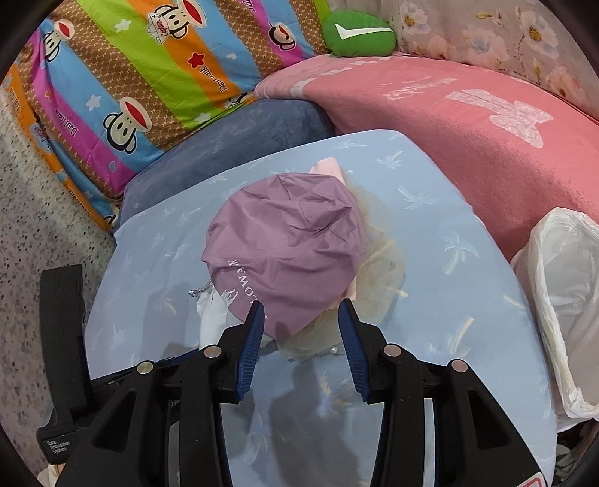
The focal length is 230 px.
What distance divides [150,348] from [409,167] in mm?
418

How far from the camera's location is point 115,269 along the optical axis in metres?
0.374

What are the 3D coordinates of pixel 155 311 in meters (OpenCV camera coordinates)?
(-0.195, 0.080, 0.260)

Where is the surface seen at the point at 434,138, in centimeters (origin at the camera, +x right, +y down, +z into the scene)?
(23.4, -19.8, 32.2)

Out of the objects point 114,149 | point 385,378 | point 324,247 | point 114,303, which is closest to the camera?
point 385,378

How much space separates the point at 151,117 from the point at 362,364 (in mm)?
981

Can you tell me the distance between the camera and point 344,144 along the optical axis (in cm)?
36.5

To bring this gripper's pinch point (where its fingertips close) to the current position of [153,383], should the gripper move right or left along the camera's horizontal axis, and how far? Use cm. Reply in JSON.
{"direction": "left", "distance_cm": 5.1}

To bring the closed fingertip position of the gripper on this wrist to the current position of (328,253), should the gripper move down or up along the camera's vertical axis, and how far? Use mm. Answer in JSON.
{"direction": "up", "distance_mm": 36}

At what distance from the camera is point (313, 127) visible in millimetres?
646

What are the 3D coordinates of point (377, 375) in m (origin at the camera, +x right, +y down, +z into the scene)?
(0.027, 0.043, 0.070)

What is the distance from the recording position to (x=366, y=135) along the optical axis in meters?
0.368

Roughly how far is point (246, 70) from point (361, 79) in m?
0.552

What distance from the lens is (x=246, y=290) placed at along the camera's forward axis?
0.509ft

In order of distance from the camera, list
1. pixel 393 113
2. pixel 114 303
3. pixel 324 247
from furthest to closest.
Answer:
pixel 393 113
pixel 114 303
pixel 324 247

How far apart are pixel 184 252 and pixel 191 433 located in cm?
30.8

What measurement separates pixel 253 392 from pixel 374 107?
528mm

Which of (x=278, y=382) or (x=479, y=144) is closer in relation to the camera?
(x=278, y=382)

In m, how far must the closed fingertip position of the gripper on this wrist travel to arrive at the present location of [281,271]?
0.039

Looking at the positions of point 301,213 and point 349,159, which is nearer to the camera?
point 301,213

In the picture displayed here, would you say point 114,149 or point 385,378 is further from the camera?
point 114,149

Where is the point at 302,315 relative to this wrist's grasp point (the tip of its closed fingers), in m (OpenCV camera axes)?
(0.000, 0.004, 0.016)

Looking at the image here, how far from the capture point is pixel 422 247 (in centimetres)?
20.6

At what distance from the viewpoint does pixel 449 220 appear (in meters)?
0.213

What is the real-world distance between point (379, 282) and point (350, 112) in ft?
1.612

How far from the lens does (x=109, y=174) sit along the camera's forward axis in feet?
2.109

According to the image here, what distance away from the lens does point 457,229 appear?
20.4 centimetres
